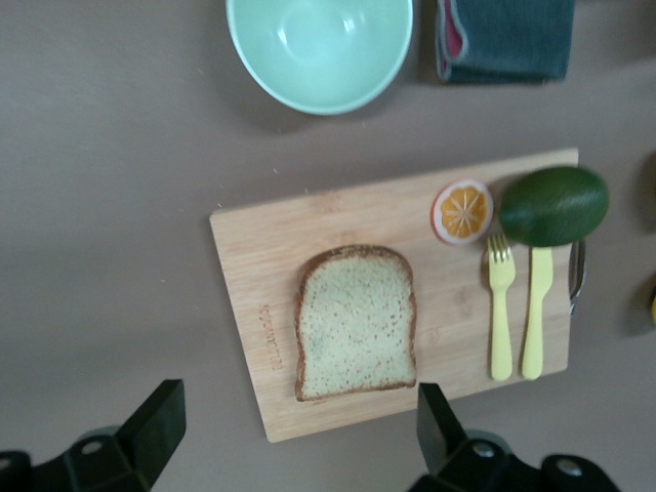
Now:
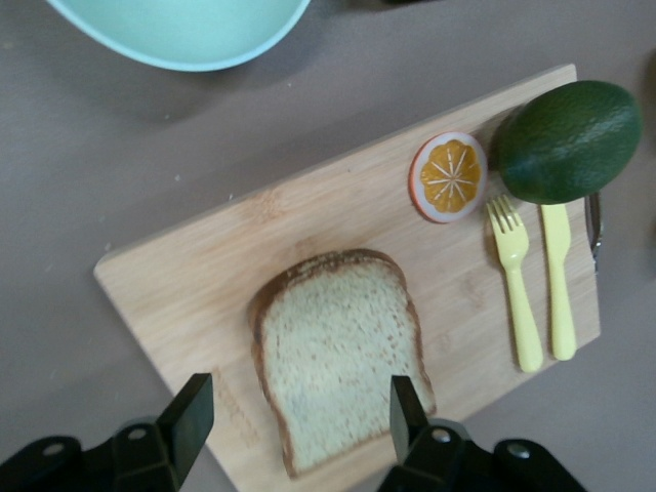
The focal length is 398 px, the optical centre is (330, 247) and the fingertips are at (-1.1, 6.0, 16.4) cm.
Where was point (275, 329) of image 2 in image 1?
[314, 286]
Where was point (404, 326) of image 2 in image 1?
[404, 311]
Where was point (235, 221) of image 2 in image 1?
[305, 207]
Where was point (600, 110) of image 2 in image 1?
[573, 188]
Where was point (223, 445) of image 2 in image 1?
[256, 362]
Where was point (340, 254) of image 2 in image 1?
[371, 247]
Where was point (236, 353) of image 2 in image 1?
[283, 298]
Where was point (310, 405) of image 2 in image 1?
[324, 349]
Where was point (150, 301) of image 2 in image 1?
[237, 247]
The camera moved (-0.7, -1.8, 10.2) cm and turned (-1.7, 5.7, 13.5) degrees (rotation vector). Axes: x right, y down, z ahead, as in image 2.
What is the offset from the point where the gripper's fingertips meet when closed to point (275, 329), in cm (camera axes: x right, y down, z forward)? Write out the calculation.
In image 1: (314, 286)
Lens distortion: small
Without the rotation = (314, 286) rotated by (1.7, -5.7, -13.5) degrees = (283, 282)
Shift in y = 282 − 329 = -47 px
Pixels from centre = 282 − 247 = 35 px
Depth = (focal length × move down − pixels from centre × move ahead) ÷ shift = (398 × (-1.8) − 35 × 10.2) ÷ (-47) = (-716.4 − 357) ÷ (-47) = -1073.4 ÷ (-47) = 22.8 cm
Right of the camera = (x − centre x) × depth ÷ focal length = (275 − 330) × 22.8 ÷ 398 = -3.2 cm
Down from the camera = (y − centre y) × depth ÷ focal length = (329 − 247) × 22.8 ÷ 398 = 4.7 cm
From the fingertips = (right, down, depth) − fingertips = (-3.2, 4.7, 22.8) − (-1.1, 6.0, 16.4) = (-2.1, -1.3, 6.4) cm
Is that point where the fingertips would close? no
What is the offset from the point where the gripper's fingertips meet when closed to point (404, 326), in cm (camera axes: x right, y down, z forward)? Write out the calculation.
In image 1: (404, 311)
Lens distortion: small
Without the rotation = (404, 311) rotated by (1.7, -5.7, -13.5) degrees = (375, 284)
Shift in y = 284 − 326 = -42 px
Pixels from centre = 284 − 247 = 37 px
Depth = (focal length × move down − pixels from centre × move ahead) ÷ shift = (398 × (-1.8) − 37 × 10.2) ÷ (-42) = (-716.4 − 377.4) ÷ (-42) = -1093.8 ÷ (-42) = 26.0 cm
Right of the camera = (x − centre x) × depth ÷ focal length = (404 − 330) × 26.0 ÷ 398 = 4.8 cm
Down from the camera = (y − centre y) × depth ÷ focal length = (326 − 247) × 26.0 ÷ 398 = 5.2 cm
From the fingertips = (right, down, depth) − fingertips = (4.8, 5.2, 26.0) − (-1.1, 6.0, 16.4) = (5.9, -0.8, 9.6) cm
Is that point where the fingertips would close? no
